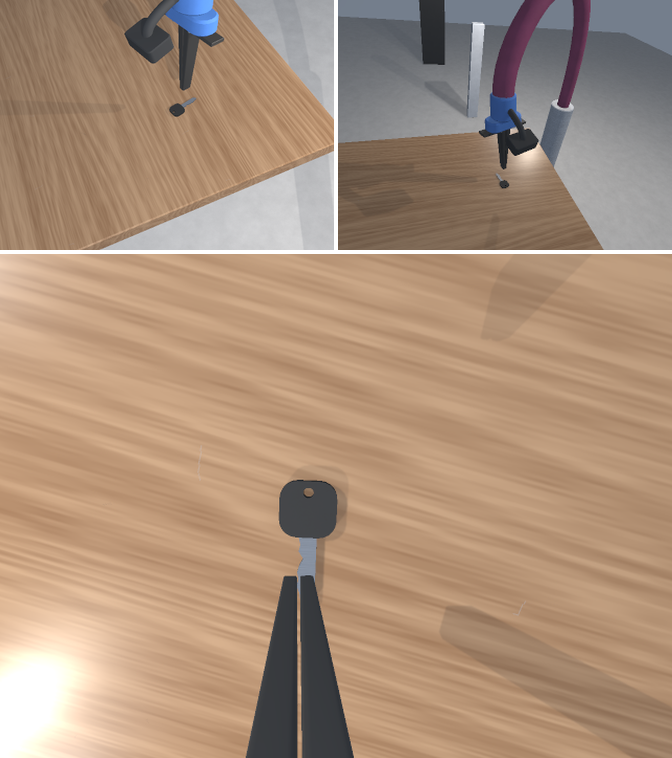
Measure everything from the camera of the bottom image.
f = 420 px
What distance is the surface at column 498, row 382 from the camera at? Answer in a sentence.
The surface at column 498, row 382 has a depth from the camera of 6.2 inches.
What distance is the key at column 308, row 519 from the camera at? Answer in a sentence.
The key at column 308, row 519 has a depth from the camera of 6.4 inches.
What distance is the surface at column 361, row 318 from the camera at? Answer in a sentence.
The surface at column 361, row 318 has a depth from the camera of 6.0 inches.
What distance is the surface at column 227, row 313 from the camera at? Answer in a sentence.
The surface at column 227, row 313 has a depth from the camera of 5.9 inches.
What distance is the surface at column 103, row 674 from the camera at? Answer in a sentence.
The surface at column 103, row 674 has a depth from the camera of 7.1 inches.
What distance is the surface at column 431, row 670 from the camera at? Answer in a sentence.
The surface at column 431, row 670 has a depth from the camera of 7.2 inches.
